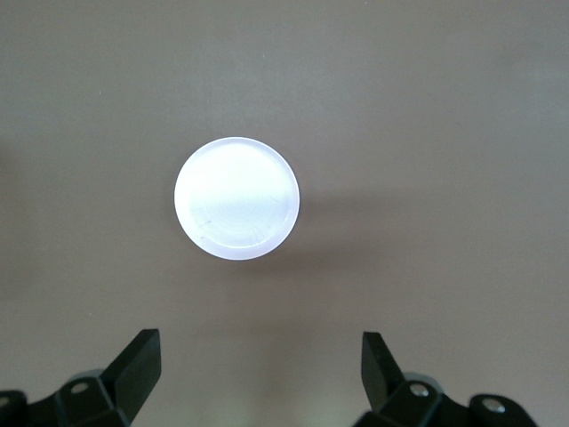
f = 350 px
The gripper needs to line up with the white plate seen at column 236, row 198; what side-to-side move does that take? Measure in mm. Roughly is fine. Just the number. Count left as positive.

+62

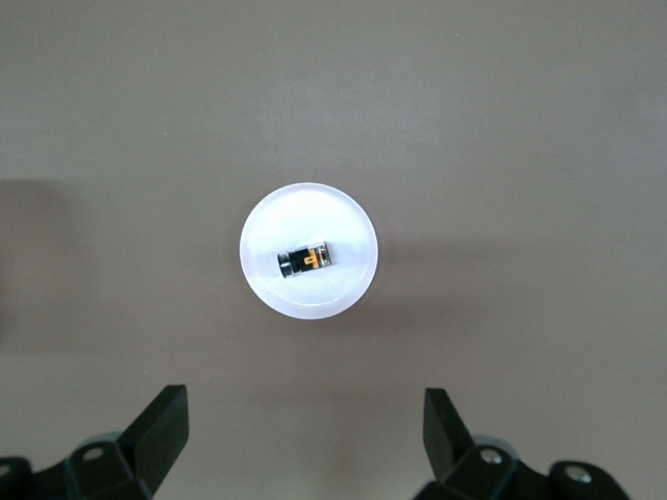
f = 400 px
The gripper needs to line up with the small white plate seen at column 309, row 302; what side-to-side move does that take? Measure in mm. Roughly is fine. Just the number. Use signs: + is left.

+23

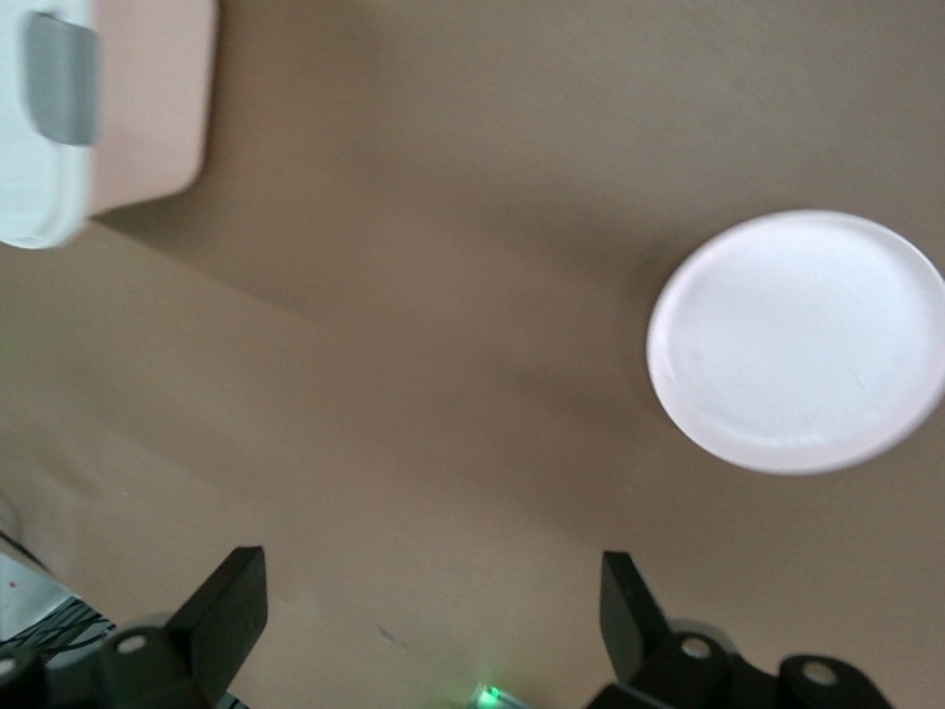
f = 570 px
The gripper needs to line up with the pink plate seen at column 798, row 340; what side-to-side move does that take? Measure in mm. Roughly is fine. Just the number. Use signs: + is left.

-237

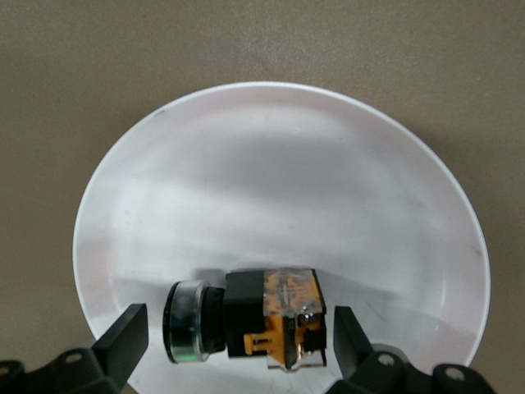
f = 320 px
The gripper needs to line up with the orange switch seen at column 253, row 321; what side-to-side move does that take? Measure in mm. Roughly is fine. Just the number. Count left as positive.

-6

